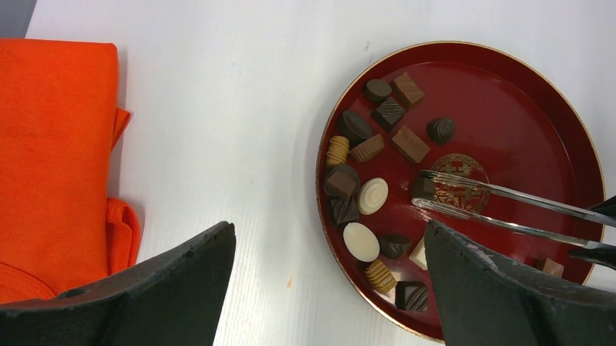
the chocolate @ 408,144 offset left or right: 7.7 cm to the right.
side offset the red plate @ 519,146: 20.9 cm to the right.
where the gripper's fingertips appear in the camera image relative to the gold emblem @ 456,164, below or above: Below.
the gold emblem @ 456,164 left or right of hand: Right.
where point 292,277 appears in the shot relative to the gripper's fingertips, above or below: Below.
